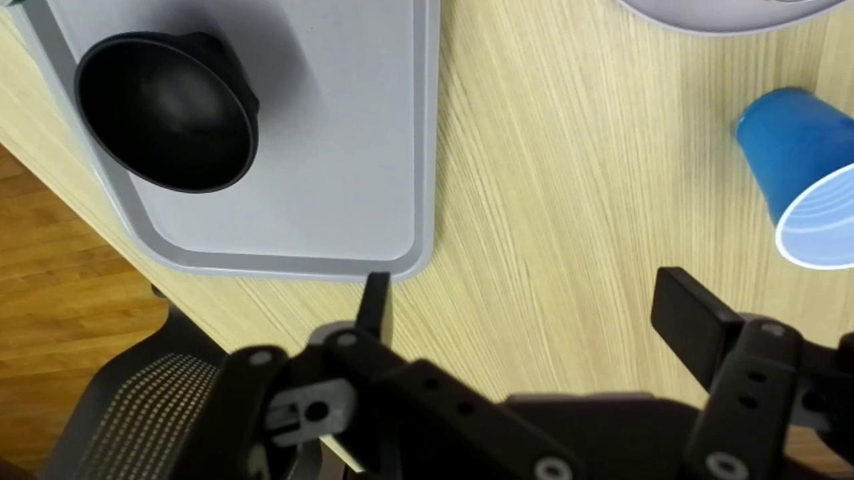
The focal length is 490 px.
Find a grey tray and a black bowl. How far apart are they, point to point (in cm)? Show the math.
Grey tray: at (333, 265), depth ≈ 50.8 cm
Black bowl: at (166, 114), depth ≈ 38.5 cm
Difference in the image plane ≈ 16.6 cm
Depth difference = 50.8 − 38.5 = 12.3 cm
Distance = √(difference in the image plane² + depth difference²) = √(16.6² + 12.3²) = 20.7 cm
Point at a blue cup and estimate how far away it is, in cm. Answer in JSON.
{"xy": [793, 146], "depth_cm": 32.1}
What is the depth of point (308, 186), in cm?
45.0
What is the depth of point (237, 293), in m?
0.560
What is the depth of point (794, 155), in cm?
31.7
